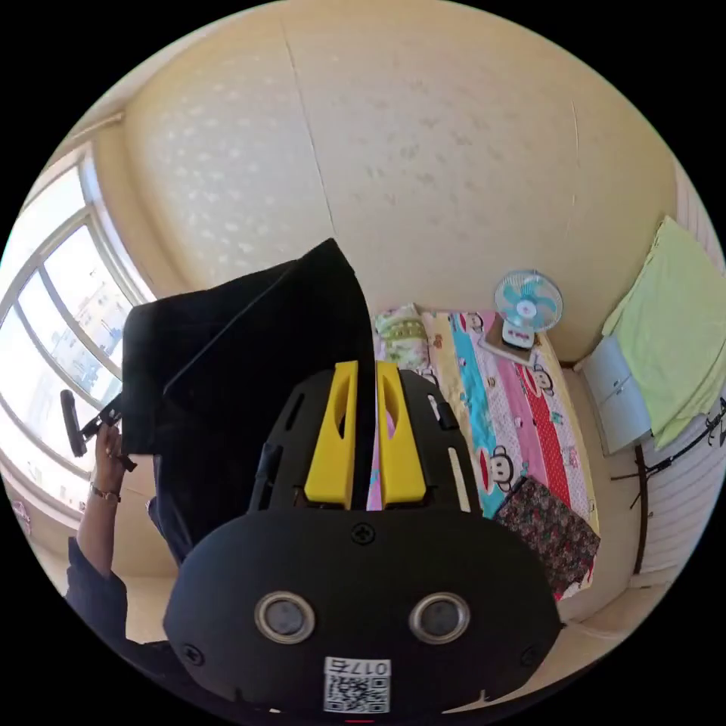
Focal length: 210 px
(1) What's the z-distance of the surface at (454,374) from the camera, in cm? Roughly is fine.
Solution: It's roughly 101 centimetres from the lens.
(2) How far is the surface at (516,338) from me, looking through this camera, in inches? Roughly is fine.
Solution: Looks like 39 inches.
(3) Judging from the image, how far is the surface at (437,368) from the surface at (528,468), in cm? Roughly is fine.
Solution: Roughly 64 centimetres in a straight line.
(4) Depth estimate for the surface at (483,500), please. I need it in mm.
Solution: Estimated at 631 millimetres.
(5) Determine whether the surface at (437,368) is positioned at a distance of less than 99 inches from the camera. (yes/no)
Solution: yes
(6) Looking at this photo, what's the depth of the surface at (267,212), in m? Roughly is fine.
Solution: It's roughly 0.93 metres from the lens.
